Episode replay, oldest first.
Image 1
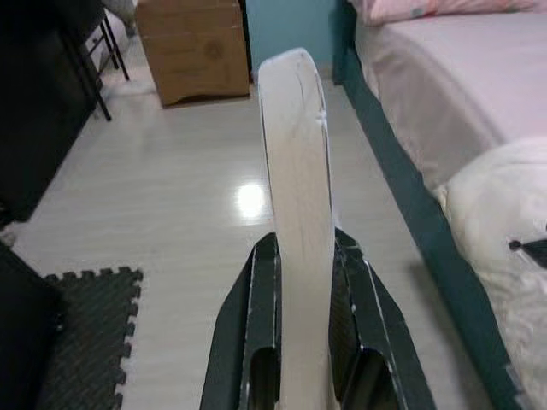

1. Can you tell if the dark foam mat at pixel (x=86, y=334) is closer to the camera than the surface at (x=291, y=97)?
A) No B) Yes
A)
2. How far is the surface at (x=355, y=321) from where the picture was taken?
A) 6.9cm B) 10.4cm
A)
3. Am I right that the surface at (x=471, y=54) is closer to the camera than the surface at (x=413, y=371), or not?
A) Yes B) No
B)
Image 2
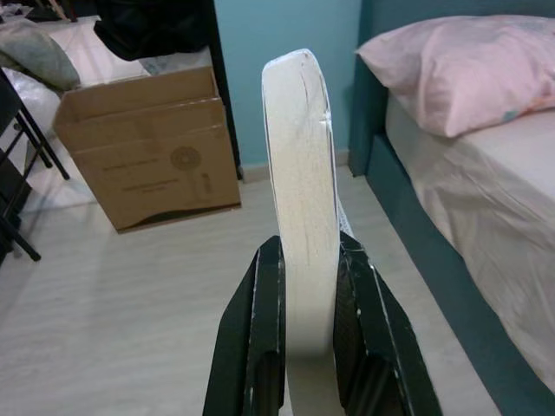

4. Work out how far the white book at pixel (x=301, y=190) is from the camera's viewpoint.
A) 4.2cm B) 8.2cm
B)
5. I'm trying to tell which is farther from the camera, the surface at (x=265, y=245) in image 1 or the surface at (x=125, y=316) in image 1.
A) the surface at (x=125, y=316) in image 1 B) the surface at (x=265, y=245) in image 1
A)
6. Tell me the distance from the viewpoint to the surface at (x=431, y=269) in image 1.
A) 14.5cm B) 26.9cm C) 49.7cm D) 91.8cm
D)
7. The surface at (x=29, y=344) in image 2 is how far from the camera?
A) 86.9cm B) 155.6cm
A)
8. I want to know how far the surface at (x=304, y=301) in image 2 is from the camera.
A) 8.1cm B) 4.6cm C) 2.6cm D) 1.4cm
A)
